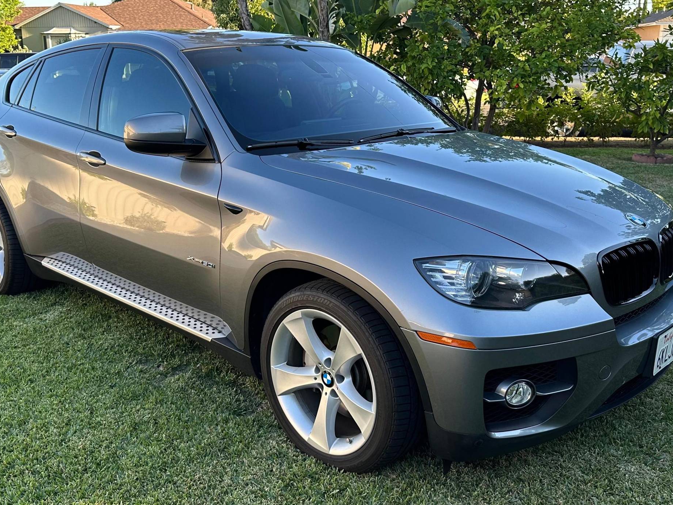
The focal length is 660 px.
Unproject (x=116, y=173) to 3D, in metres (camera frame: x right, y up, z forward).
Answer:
(-1.13, 0.41, 3.37)

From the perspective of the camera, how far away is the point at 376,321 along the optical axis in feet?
7.83

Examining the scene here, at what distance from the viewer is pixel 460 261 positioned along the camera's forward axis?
2.26m

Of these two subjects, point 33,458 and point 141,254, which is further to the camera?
point 141,254

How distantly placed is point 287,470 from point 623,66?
877cm

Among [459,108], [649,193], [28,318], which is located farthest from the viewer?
[459,108]

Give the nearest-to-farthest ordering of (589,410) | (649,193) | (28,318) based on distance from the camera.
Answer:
(589,410) → (649,193) → (28,318)

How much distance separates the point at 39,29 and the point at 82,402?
46.0 meters

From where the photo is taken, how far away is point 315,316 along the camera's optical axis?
2.59 meters

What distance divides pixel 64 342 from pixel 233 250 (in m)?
1.66

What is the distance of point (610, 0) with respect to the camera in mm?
9289

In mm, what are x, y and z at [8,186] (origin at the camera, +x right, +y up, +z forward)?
(-2123, 425, 4229)

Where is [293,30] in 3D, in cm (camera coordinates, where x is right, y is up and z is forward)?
(-64, 329, 975)

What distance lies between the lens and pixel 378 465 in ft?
8.31

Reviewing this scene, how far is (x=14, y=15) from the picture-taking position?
32.2 meters

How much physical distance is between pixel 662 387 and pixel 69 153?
339 cm

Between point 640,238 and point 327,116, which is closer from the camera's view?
point 640,238

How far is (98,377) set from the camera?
11.3 feet

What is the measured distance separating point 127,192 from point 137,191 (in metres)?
0.09

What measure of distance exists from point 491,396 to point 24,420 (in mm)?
2143

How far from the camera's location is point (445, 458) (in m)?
2.41

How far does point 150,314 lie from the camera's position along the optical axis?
3261 mm

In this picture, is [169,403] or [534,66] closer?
[169,403]
